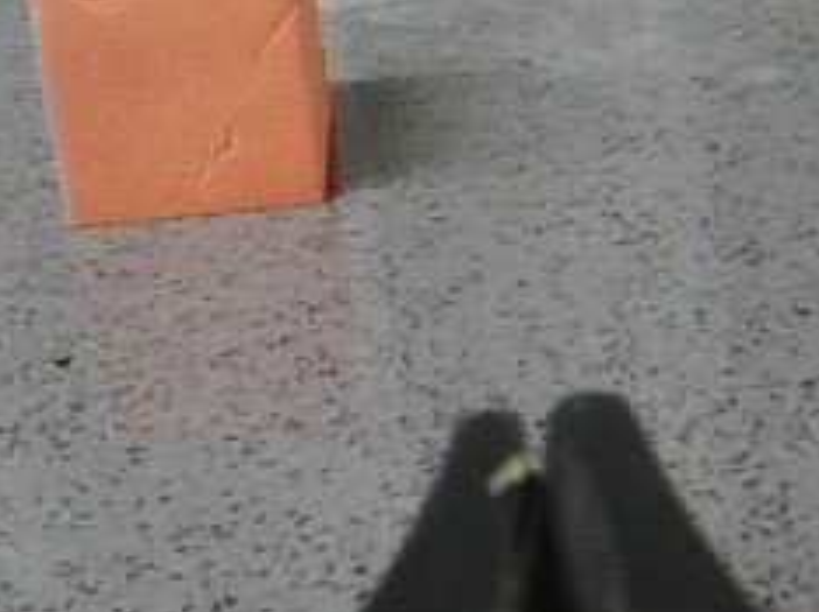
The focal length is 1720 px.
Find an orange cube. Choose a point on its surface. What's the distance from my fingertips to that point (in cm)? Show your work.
Where the fingertips would meet: at (579, 536), depth ≈ 11.7 cm
Orange cube: at (176, 8), depth ≈ 39.0 cm
Forward = object depth - fingertip depth = 39.0 - 11.7 = 27.3 cm
Right of the fingertips ≈ -8.4 cm
Down from the fingertips ≈ -4.5 cm
Total distance = sqrt(forward^2 + right^2 + down^2) = sqrt(27.3^2 + (-8.4)^2 + (-4.5)^2) = 28.9 cm
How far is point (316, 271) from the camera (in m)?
0.377
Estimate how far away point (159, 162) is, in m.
0.402
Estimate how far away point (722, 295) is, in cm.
35.5
